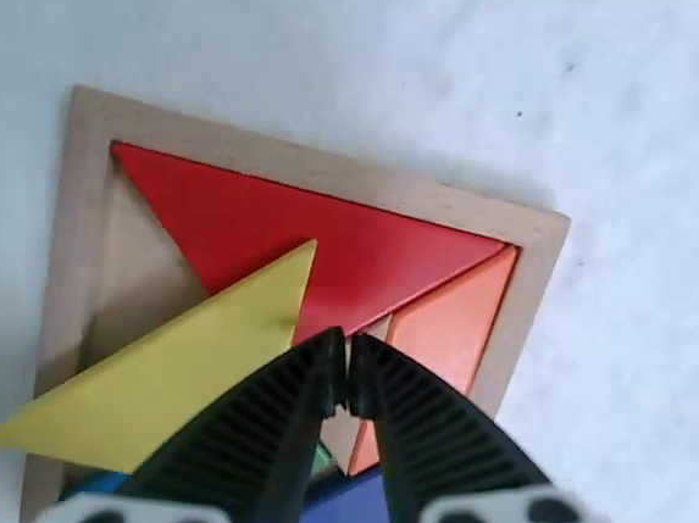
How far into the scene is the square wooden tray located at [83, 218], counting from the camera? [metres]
0.132 metres
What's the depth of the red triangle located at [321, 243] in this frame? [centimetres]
13.5 centimetres
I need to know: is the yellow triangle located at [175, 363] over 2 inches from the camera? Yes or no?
yes
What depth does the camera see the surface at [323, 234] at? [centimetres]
13.5 centimetres
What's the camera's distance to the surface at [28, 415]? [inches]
5.5 inches
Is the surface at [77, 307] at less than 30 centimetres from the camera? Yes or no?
yes
